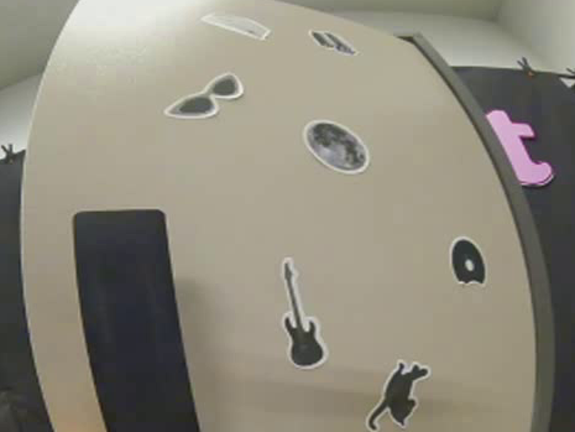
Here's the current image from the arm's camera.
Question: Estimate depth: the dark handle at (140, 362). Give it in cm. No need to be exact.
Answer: 11 centimeters or so.

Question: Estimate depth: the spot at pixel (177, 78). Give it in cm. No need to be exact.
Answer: 19 centimeters or so.

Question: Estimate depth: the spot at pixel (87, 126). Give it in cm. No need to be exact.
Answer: 16 centimeters or so.

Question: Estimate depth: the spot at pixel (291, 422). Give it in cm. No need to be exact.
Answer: 15 centimeters or so.

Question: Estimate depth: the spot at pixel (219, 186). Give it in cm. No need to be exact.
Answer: 18 centimeters or so.

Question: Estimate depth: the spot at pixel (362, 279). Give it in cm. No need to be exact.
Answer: 19 centimeters or so.

